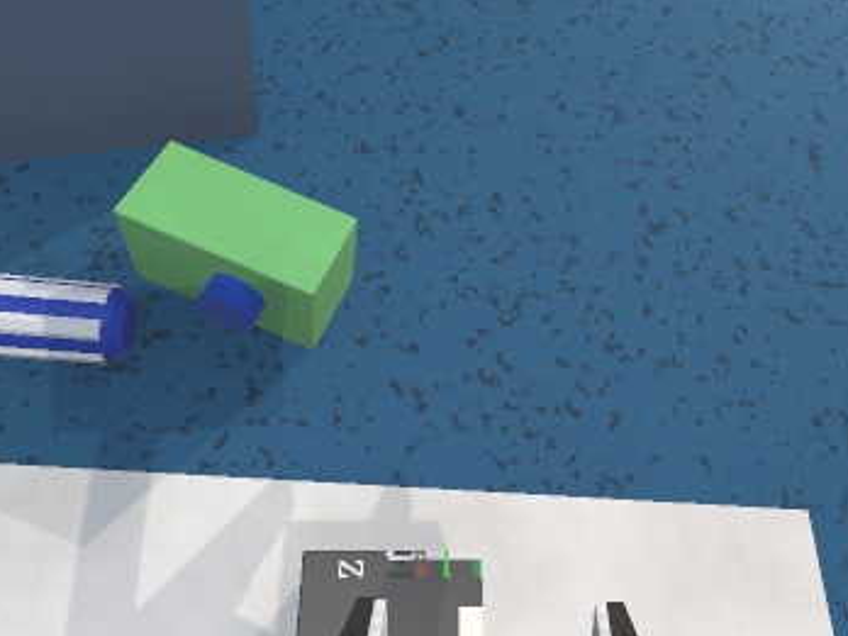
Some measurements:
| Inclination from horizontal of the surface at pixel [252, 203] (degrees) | 0° |
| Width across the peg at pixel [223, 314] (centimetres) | 1.9 centimetres |
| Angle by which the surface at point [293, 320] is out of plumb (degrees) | 0° |
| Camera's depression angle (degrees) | 62° |
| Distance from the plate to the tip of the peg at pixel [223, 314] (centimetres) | 0.8 centimetres |
